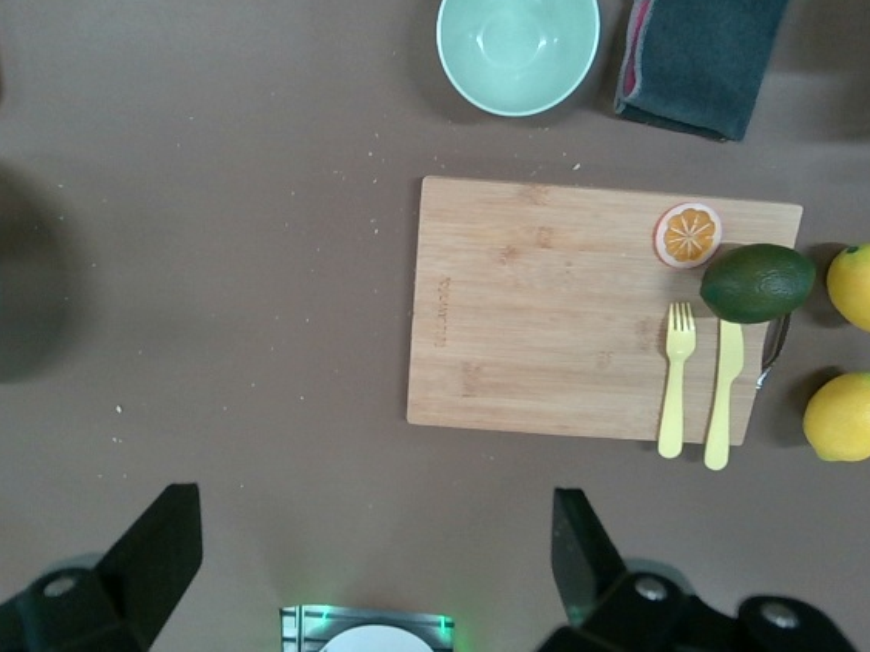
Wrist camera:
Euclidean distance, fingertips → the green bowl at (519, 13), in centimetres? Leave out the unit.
41.8
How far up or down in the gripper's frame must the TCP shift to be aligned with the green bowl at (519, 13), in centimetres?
up: 23.7
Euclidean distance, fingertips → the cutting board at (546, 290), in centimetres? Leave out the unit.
39.4
